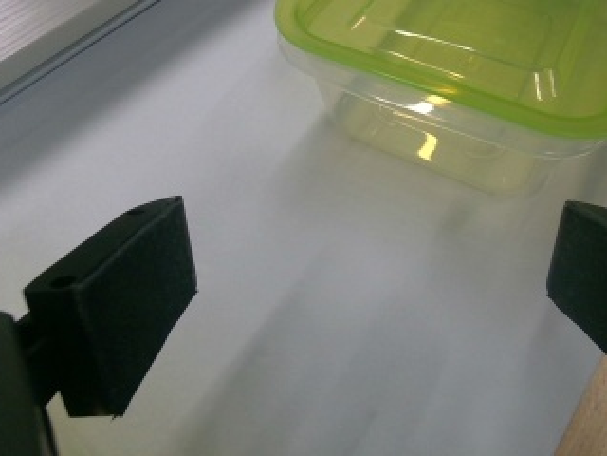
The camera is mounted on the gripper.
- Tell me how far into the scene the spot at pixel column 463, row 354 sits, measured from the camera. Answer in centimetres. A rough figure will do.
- About 12 cm
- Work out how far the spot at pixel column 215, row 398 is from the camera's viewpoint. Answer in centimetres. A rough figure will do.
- About 13 cm
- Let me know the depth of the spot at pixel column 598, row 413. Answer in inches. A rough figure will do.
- About 4 in
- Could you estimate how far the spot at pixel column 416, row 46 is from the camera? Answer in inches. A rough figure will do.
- About 7 in
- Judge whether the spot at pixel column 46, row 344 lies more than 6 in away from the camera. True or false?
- False
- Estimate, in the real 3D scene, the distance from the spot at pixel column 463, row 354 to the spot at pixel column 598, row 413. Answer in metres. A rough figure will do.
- About 0.04 m
